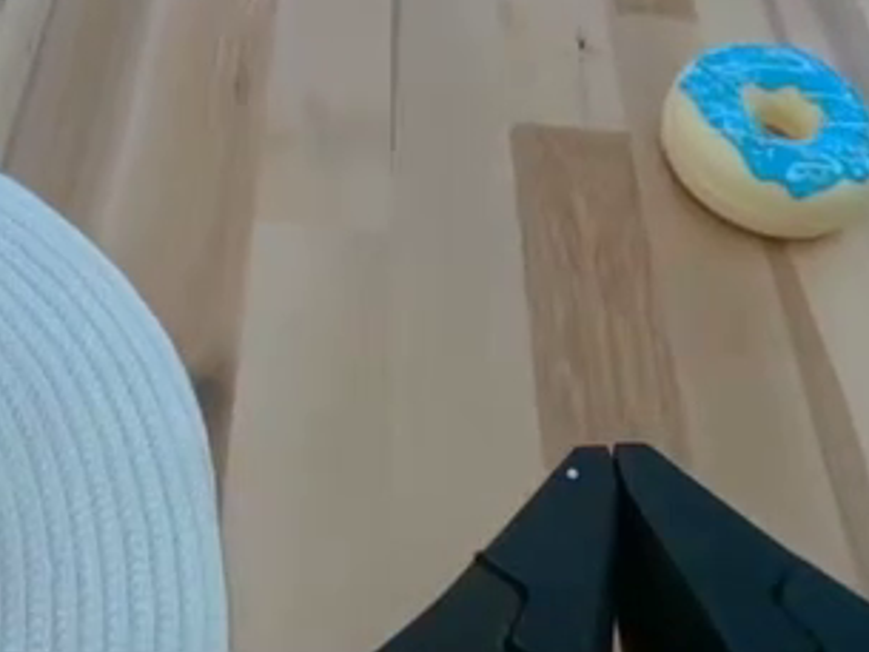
Q1. How do I get the blue-iced donut at (770, 135) to the location of the small blue donut at (827, 160)? Answer in camera directions: left/right, up/down, forward/back. Measure in m.
A1. 0.018 m to the right / 0.011 m down / 0.009 m back.

Q2. Is the blue-iced donut at (770, 135) too wide for a 0.2 m grip?
Options: Yes | No
A2. No

